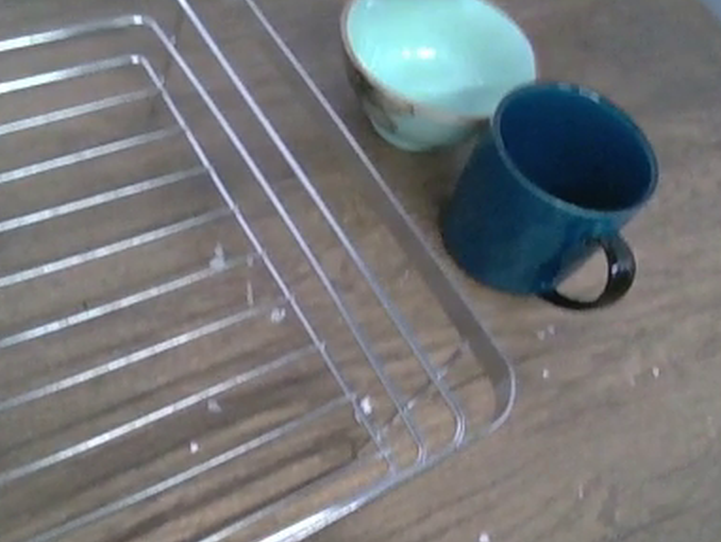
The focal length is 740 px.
Prompt: Say someone nudges the dark blue mug straight away from the middle of the picture. Would it slide left or right?
Response: right

Prompt: If the camera swivels sideways, in which direction, left or right, does the rack at column 61, row 318 get centred before it is lost?
Response: left

Prompt: Scanning sideways across the image, starting from which edge, right or left, would the dark blue mug turn up later?
Response: left

